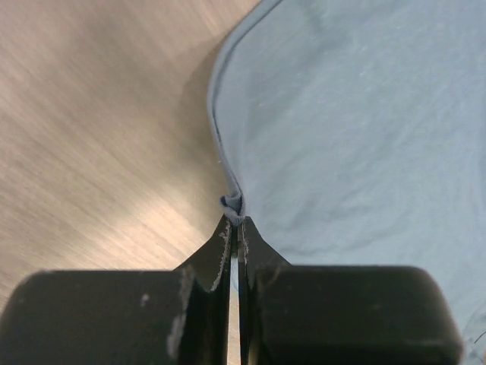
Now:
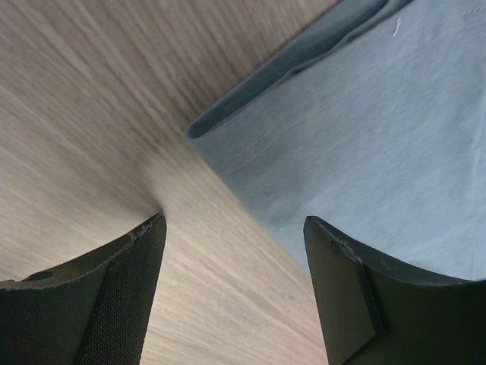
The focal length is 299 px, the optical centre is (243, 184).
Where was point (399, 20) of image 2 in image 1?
out of view
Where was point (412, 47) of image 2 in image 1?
out of view
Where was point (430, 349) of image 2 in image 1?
on the gripper
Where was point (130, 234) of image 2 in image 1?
on the gripper
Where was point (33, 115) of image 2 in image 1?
[142, 21]
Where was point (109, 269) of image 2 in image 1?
on the gripper
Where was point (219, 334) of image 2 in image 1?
hidden
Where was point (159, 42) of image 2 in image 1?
out of view
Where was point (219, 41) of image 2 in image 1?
out of view
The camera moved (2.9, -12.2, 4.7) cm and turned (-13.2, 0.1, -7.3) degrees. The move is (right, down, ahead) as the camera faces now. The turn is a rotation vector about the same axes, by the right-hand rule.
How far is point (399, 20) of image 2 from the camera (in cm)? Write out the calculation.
Match in image 1: out of view, so can't triangulate
Depth by eye: about 12.8 cm
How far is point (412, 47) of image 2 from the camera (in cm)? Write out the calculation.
Match in image 1: out of view, so can't triangulate
Depth by eye: about 13.8 cm
